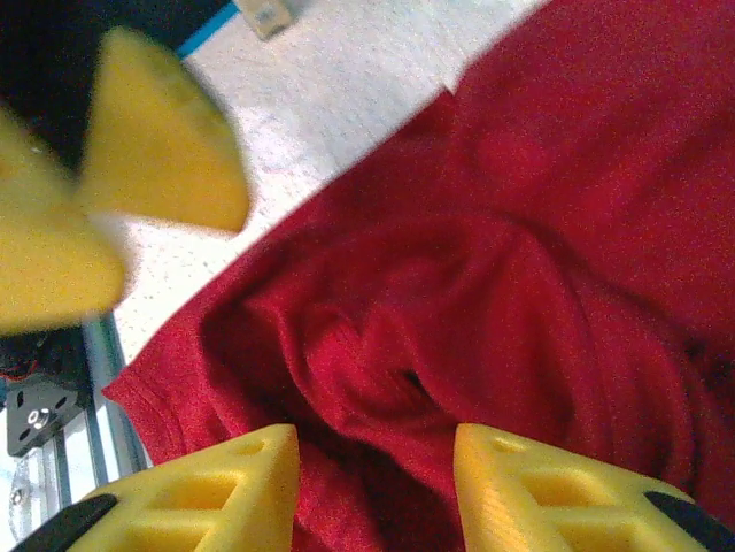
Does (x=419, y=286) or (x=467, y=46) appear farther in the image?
(x=467, y=46)

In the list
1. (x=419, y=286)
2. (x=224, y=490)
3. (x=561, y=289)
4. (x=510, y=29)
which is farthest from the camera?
(x=510, y=29)

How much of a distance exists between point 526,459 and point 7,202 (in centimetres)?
9.5

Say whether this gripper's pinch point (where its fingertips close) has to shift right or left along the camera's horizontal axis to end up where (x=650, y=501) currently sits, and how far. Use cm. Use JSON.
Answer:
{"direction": "right", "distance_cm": 3.7}

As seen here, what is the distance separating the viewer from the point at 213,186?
5.26 inches

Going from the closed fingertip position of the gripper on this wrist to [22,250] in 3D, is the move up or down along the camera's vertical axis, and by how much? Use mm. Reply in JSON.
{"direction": "up", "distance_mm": 40}

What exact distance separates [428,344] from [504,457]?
8.5 centimetres

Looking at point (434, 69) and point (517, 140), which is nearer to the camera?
point (517, 140)

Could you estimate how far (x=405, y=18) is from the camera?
0.373 meters

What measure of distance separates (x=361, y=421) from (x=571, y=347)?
0.081 meters

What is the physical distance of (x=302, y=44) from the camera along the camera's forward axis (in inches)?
16.78

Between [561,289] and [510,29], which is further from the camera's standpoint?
[510,29]

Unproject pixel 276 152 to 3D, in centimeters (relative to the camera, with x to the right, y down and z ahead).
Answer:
(-7.5, -10.3, 36.2)

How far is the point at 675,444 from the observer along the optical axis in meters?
0.126

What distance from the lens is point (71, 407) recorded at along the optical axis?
31.2 centimetres

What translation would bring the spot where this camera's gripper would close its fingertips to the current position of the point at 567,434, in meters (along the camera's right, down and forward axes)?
(0.062, 0.014, 0.049)

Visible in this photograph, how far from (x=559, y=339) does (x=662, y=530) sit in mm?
100

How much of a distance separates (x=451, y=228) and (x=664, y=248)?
0.082 m

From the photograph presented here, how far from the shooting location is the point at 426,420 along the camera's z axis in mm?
167

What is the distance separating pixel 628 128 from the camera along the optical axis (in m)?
0.204

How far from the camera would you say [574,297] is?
15.5cm

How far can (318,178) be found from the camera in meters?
0.325

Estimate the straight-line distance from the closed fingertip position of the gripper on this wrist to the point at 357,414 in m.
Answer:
0.081

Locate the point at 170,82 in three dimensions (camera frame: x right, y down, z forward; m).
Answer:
(-0.059, -0.059, 0.132)

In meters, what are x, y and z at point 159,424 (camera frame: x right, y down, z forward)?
(-0.126, 0.086, 0.268)

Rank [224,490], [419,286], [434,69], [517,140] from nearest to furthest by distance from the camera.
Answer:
[224,490] → [419,286] → [517,140] → [434,69]

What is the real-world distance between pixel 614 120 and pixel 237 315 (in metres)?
0.195
